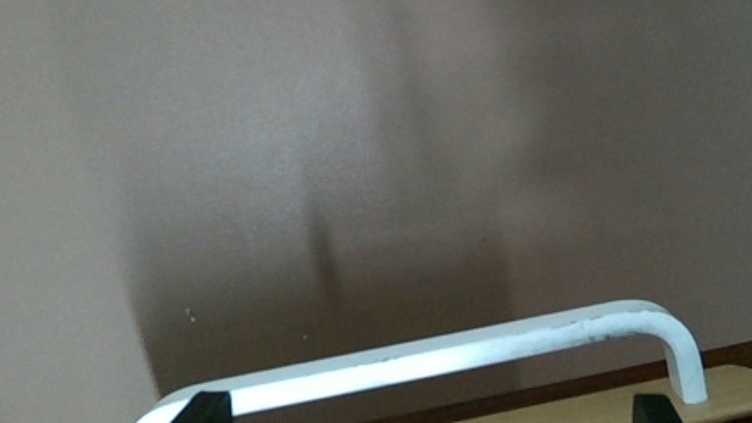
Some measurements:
The along-axis distance from the fingertips to the handle seen at [437, 355] works out to three centimetres.
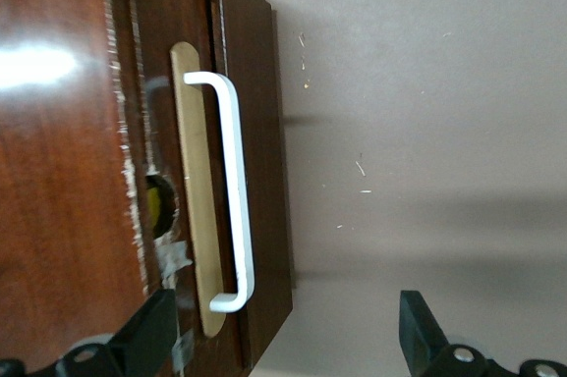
The along-axis distance from the fingertips to the handle seen at [235, 201] works out to eight centimetres.
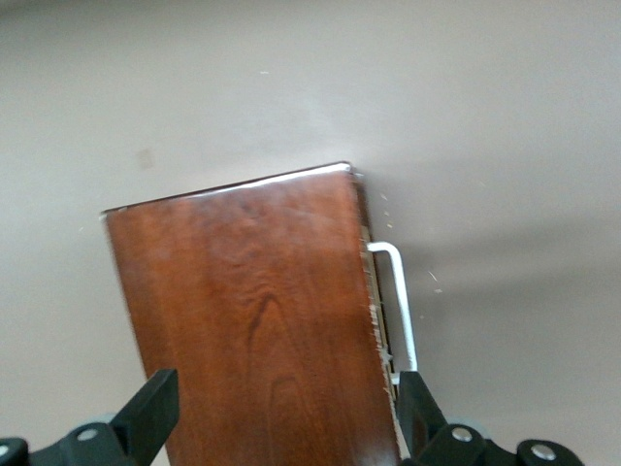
The along-axis distance from the fingertips to the box seen at [252, 321] works out to twenty-one centimetres.
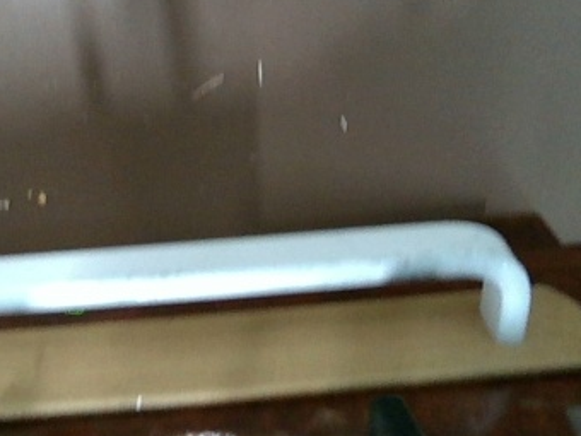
The along-axis distance from the fingertips to the handle seen at [193, 277] works out to three centimetres.
